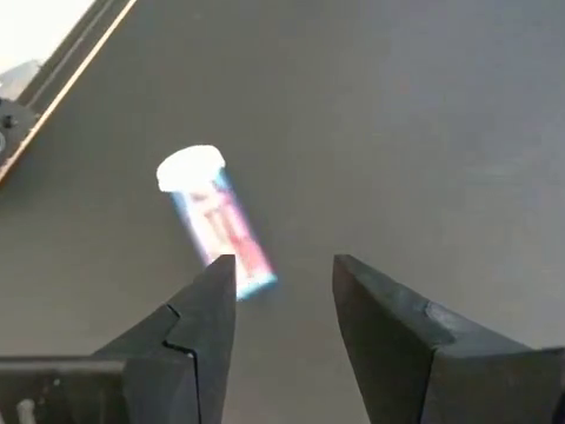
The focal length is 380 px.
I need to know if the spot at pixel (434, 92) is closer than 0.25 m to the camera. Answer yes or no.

Yes

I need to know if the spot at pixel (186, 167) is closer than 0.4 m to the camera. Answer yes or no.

Yes

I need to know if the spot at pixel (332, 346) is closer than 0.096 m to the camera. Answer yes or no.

No

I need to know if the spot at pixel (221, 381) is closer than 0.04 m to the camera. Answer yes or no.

No

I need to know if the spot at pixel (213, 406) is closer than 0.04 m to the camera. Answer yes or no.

No

